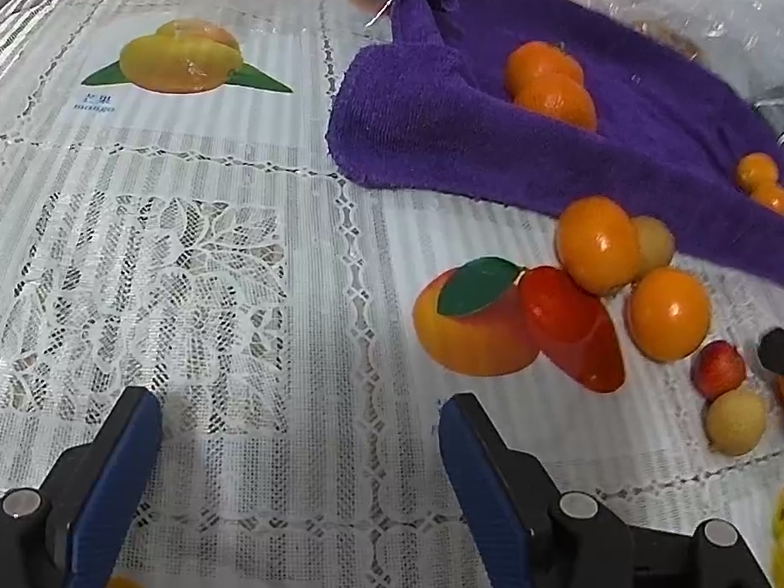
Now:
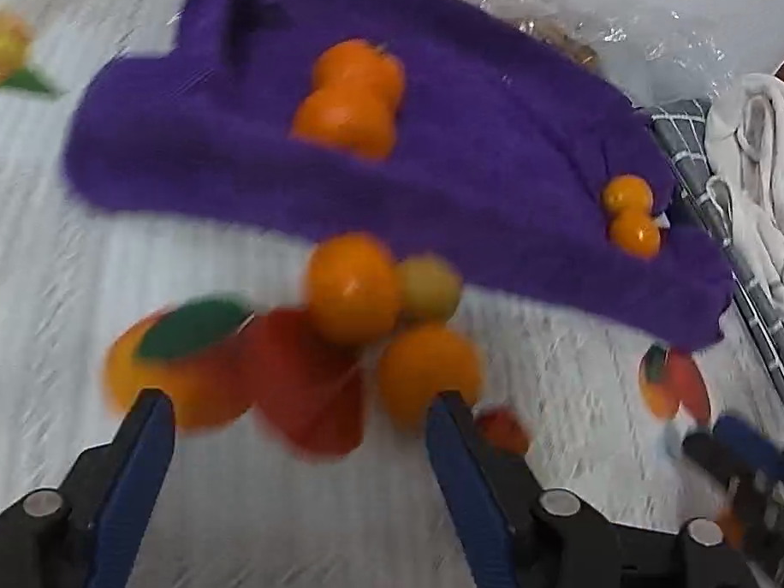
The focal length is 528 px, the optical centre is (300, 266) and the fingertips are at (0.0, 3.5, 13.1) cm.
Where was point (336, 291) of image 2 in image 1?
[591, 246]
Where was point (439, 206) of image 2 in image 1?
[647, 174]
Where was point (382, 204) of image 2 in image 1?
[604, 174]
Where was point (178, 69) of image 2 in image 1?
[428, 55]
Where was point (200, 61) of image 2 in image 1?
[442, 49]
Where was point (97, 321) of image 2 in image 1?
[394, 283]
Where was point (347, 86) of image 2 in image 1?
[546, 78]
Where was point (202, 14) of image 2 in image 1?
[414, 17]
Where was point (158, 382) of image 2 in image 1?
[465, 334]
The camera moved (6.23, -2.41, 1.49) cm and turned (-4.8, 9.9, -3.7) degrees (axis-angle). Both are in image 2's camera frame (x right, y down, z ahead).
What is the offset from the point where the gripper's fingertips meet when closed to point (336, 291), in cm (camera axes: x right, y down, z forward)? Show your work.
Same point in image 1: (591, 246)
Lens distortion: too large to triangulate
Depth ≈ 16.2 cm
Right of the camera = (x − centre x) × depth / focal length = (336 − 300) × 16.2 / 528 = 1.1 cm
Down from the camera = (y − centre y) × depth / focal length = (291 − 266) × 16.2 / 528 = 0.8 cm
From the fingertips = (right, down, depth) − fingertips = (1.1, 0.8, 16.2) − (0.0, 3.5, 13.1) = (1.1, -2.7, 3.1) cm
Between the fingers? no
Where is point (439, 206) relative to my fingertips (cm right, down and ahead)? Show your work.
Same point in image 1: (647, 174)
Lens distortion: too large to triangulate
Depth ≈ 18.5 cm
Right of the camera ≈ 5.0 cm
Down from the camera ≈ -2.2 cm
From the fingertips = (right, down, depth) − fingertips = (5.0, -2.2, 18.5) − (0.0, 3.5, 13.1) = (5.0, -5.7, 5.4) cm
Between the fingers? no
